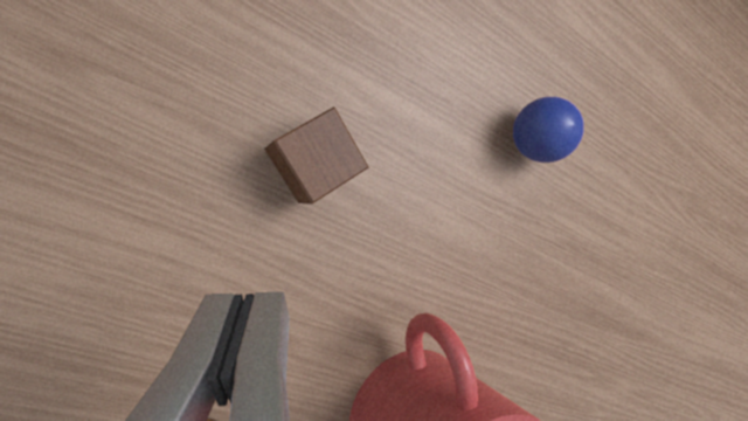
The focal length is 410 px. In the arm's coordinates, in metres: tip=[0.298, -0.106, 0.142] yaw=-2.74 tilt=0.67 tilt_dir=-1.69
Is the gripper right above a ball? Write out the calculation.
Ball: pixel (548, 129)
Going straight down, the gripper lands at: (228, 255)
Gap right in the image ≈ 0.185 m
Gap up in the image ≈ 0.066 m
Image right, in the arm's axes = (cos(yaw), sin(yaw)) = (cos(-2.74), sin(-2.74)) = (-0.920, -0.391)
Image up, in the arm's axes = (-sin(yaw), cos(yaw)) = (0.391, -0.920)
Move = gap right * image right + gap up * image up = 0.185 * (-0.920, -0.391) + 0.066 * (0.391, -0.920) = (-0.144, -0.133) m
Target = tip + move = (0.298, -0.106) + (-0.144, -0.133) = (0.154, -0.239) m
Distance to move = sqrt((-0.144)^2 + (-0.133)^2) = 0.196 m
Lined up (within 0.02 m)? 0.196 >= 0.02, so no
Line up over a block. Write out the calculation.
Block: pixel (317, 157)
Going straight down, the gripper lands at: (228, 255)
Gap right in the image ≈ 0.041 m
Gap up in the image ≈ 0.049 m
Image right, in the arm's axes = (cos(yaw), sin(yaw)) = (cos(-2.74), sin(-2.74)) = (-0.920, -0.391)
Image up, in the arm's axes = (-sin(yaw), cos(yaw)) = (0.391, -0.920)
Move = gap right * image right + gap up * image up = 0.041 * (-0.920, -0.391) + 0.049 * (0.391, -0.920) = (-0.019, -0.061) m
Target = tip + move = (0.298, -0.106) + (-0.019, -0.061) = (0.279, -0.167) m
Distance to move = sqrt((-0.019)^2 + (-0.061)^2) = 0.064 m
Lined up to begin with (within 0.02 m)? 0.064 >= 0.02, so no
